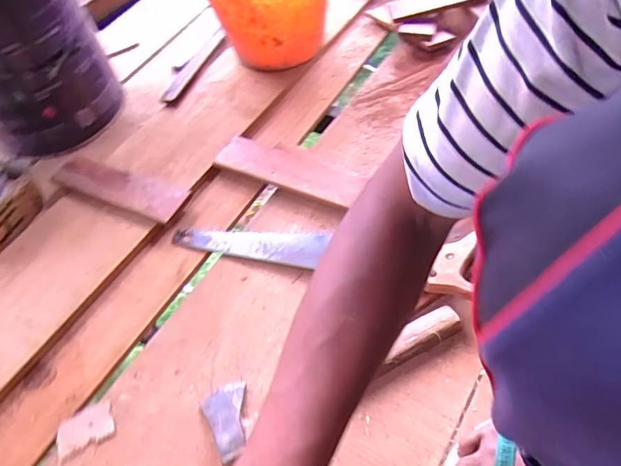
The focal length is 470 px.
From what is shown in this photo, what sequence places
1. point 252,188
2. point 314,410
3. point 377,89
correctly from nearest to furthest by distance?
1. point 314,410
2. point 252,188
3. point 377,89

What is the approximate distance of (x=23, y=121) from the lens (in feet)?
2.586

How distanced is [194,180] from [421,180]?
1.738 ft

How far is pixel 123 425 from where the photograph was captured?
0.554 meters

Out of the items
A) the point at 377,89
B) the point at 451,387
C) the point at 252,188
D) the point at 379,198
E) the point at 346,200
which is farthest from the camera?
the point at 377,89

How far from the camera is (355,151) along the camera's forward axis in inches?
30.82

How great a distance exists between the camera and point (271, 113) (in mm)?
849

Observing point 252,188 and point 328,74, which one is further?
point 328,74

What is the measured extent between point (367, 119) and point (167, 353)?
0.503 metres

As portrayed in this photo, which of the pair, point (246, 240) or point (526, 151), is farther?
point (246, 240)

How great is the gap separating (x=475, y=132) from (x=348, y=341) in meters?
0.150

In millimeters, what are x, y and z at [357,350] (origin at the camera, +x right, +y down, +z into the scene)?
(31, 77, 304)

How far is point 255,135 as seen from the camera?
2.632ft

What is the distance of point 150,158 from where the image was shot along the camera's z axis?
79.5cm

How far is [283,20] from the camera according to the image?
815mm

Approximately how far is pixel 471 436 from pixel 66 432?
0.461 m

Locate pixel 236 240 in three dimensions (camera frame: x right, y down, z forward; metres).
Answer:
(-0.108, 0.011, 0.695)

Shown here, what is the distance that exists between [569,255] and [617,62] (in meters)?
0.154

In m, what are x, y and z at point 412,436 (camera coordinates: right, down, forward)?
(0.112, 0.224, 0.506)

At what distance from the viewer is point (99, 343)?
2.034ft

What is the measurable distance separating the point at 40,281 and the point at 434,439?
22.03 inches

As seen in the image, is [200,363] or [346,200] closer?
[200,363]

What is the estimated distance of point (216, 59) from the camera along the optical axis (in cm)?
93.8
